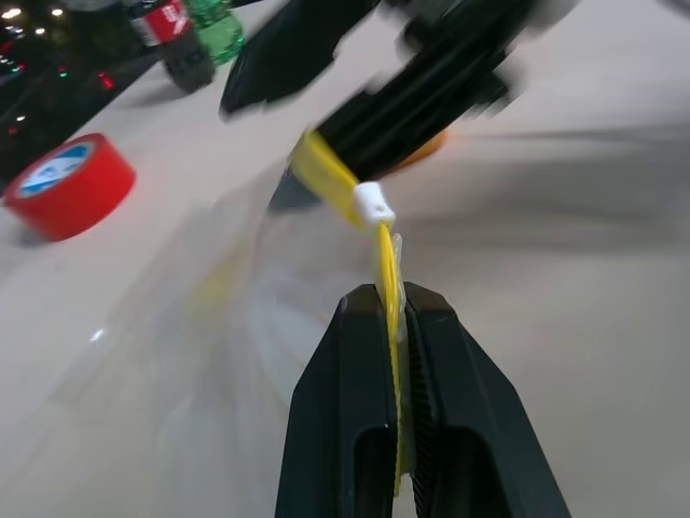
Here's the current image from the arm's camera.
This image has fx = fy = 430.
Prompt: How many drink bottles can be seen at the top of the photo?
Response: Two

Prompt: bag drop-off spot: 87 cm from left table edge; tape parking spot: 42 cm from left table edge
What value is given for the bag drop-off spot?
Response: 87 cm

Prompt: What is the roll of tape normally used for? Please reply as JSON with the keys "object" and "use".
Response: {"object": "roll of tape", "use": "sticking, sealing or binding things together"}

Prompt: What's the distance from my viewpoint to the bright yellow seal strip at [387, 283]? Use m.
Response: 0.084 metres

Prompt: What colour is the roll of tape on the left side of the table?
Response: Red

